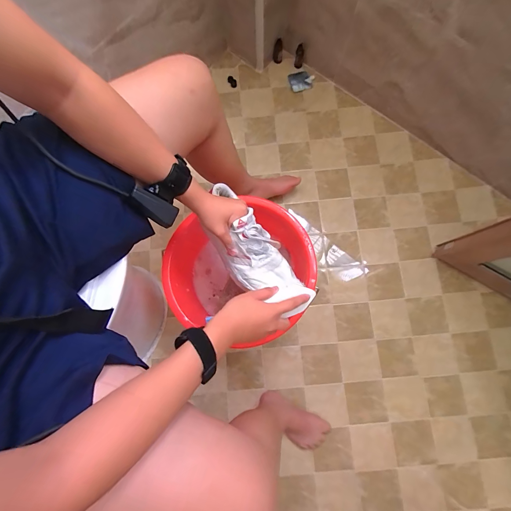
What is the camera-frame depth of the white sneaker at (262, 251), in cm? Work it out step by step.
Edges: (211, 190), (304, 310)
Real size parallel to the image plane ≈ 25.7 cm
Apparent size = √((304 - 211)² + (310 - 190)²) = 152 px
Focal length ≈ 280 px
Distance = focal length · real size / apparent size = 280 · 25.7 / 152 = 47.3 cm
